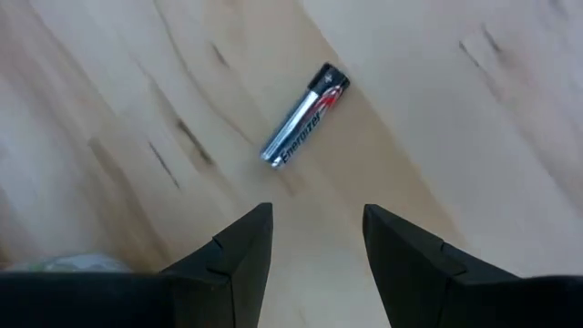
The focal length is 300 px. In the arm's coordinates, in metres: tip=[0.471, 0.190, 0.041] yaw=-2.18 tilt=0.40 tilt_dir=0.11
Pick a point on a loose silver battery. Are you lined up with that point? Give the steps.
Loose silver battery: at (305, 116)
Spot straight below the gripper: (334, 203)
Offset right in the image ~ -0.011 m
Offset up in the image ~ 0.041 m
Image right, in the arm's axes = (cos(yaw), sin(yaw)) = (cos(-2.18), sin(-2.18)) = (-0.572, -0.820)
Image up, in the arm's axes = (-sin(yaw), cos(yaw)) = (0.820, -0.572)
Move = offset right * image right + offset up * image up = -0.011 * (-0.572, -0.820) + 0.041 * (0.820, -0.572) = (0.040, -0.014) m
New position = tip + move = (0.471, 0.190) + (0.040, -0.014) = (0.511, 0.176) m
Distance to move = sqrt(0.040**2 + (-0.014)**2) = 0.042 m
Lined up (within 0.02 m)? 0.042 >= 0.02, so no
